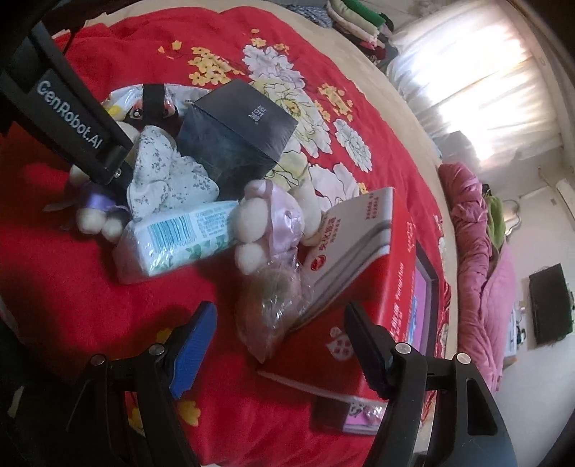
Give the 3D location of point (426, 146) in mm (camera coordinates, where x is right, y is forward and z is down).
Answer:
(829, 1002, -576)

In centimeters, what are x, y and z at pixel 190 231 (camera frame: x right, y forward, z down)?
(-4.7, 10.6, -0.7)

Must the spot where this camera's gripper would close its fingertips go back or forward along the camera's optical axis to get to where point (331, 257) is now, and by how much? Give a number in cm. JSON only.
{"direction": "forward", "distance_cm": 4.6}

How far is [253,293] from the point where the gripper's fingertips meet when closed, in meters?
0.022

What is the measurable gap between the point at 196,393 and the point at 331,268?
0.133 metres

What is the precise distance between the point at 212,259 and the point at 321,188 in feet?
0.512

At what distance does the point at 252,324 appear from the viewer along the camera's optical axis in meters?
0.128

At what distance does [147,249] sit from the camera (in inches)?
3.33

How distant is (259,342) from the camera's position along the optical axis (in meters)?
0.122

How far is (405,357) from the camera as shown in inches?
2.65

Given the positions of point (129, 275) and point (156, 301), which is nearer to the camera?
point (129, 275)

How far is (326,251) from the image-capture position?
186mm

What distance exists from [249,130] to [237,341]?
0.485 ft

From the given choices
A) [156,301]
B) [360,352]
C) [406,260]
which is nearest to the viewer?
[360,352]

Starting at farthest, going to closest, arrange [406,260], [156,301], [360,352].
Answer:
[406,260], [156,301], [360,352]

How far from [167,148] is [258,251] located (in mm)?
96

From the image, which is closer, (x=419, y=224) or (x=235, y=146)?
(x=235, y=146)

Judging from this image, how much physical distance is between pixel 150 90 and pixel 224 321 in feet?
0.649

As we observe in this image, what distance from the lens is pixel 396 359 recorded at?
0.069 m

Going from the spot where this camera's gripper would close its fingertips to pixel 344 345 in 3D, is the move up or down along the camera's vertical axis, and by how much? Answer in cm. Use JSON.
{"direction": "down", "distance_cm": 2.0}

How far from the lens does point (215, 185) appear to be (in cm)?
15.2

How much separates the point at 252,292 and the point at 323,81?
0.470 m

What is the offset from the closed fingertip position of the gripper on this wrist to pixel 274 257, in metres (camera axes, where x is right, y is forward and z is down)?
(-0.007, 0.017, -0.029)

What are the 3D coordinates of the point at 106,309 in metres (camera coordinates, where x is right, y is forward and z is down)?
(-0.103, 0.095, 0.037)

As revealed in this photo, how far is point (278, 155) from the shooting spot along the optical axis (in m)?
0.147

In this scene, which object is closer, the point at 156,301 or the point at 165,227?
the point at 165,227

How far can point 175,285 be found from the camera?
0.428 feet
